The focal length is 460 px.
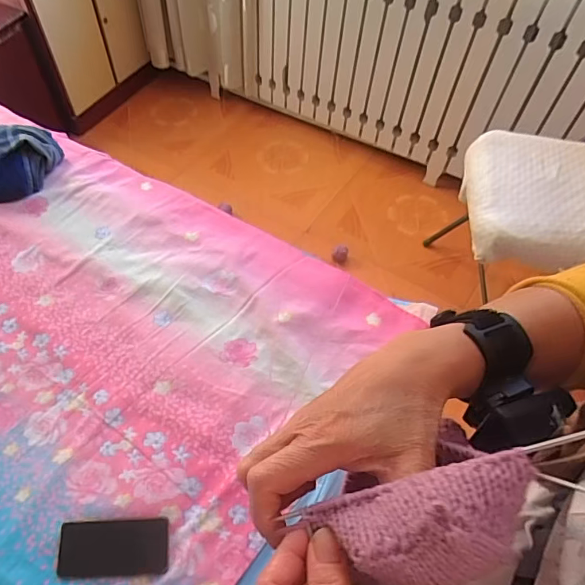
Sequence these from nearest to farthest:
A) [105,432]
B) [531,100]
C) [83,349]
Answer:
[105,432]
[83,349]
[531,100]

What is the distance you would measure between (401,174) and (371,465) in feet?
5.641

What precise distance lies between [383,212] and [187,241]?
97.0cm

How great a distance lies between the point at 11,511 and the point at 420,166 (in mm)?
1677

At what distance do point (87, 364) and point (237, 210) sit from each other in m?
1.078

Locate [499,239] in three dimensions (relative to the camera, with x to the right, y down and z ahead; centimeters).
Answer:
(45.4, -11.1, 110.5)

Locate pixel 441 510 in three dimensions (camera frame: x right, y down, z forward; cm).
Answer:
(6.4, 9.5, 20.1)

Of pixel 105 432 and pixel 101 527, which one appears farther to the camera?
pixel 105 432

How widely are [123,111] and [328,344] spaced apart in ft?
5.960

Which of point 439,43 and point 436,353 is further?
point 439,43

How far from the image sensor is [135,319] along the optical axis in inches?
34.13

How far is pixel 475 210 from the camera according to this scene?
3.777ft

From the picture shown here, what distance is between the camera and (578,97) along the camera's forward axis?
4.540 ft

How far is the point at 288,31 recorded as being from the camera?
6.102ft

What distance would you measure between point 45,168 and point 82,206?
166 mm

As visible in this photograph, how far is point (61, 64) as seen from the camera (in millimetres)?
2248

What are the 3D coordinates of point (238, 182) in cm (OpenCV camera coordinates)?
(-22.6, -43.0, 185.5)

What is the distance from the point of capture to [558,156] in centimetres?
122.8

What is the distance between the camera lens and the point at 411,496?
21.1cm

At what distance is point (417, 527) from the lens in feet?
0.657

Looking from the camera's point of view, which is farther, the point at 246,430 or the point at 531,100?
the point at 531,100

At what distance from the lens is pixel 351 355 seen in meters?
0.854

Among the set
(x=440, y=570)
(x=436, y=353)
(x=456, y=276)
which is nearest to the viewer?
(x=440, y=570)
